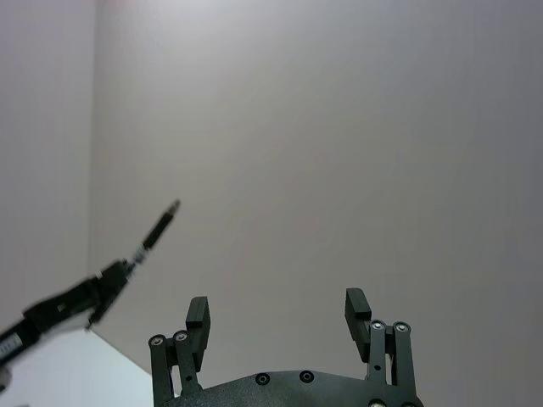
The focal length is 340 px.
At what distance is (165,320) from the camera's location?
2.061 ft

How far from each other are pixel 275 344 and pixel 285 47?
0.390 metres

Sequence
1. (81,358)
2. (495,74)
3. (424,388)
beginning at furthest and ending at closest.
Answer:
(81,358), (424,388), (495,74)

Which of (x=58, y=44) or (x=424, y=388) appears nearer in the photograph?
(x=424, y=388)

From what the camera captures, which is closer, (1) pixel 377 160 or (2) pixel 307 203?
(1) pixel 377 160

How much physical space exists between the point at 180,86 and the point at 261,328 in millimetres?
439

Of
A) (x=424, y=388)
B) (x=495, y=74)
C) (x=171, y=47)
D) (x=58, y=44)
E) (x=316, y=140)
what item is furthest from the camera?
(x=58, y=44)

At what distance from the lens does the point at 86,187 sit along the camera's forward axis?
2.960 ft

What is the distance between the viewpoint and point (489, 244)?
10.96 inches

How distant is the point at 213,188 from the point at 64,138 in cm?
56.0

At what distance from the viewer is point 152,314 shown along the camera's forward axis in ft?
2.169

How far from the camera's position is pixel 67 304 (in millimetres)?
341

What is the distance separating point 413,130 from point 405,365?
25.5cm

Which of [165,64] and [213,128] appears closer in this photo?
[213,128]

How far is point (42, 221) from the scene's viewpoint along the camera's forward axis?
83.0 centimetres

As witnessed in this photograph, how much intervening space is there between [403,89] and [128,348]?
0.735m

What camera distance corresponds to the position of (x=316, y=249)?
396 mm

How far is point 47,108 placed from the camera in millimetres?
814

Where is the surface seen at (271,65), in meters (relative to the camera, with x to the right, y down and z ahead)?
(0.002, -0.186, 0.448)

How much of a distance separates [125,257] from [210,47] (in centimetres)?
48.8

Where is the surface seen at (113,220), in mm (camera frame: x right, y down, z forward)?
(-373, 39, 795)

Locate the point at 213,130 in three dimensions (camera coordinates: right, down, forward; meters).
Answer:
(-0.089, -0.118, 0.533)

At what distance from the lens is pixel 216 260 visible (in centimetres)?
52.4
